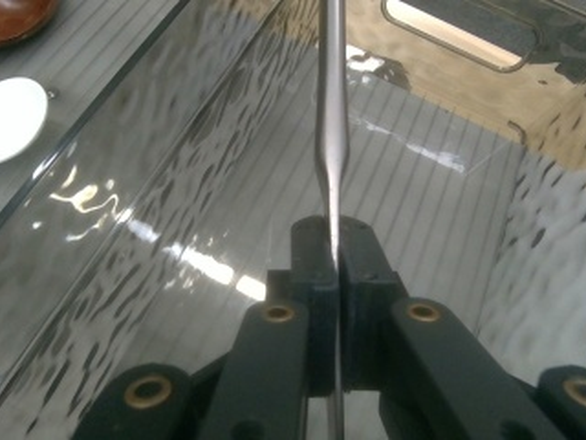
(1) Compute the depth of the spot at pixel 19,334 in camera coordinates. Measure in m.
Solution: 0.149 metres
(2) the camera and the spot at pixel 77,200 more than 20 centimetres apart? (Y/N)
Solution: N
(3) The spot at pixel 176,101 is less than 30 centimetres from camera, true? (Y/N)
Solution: Y
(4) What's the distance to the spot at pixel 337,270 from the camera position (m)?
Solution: 0.085 metres
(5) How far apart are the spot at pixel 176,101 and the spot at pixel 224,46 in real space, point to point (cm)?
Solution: 4.5 centimetres
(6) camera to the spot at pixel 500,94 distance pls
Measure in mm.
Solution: 235 millimetres
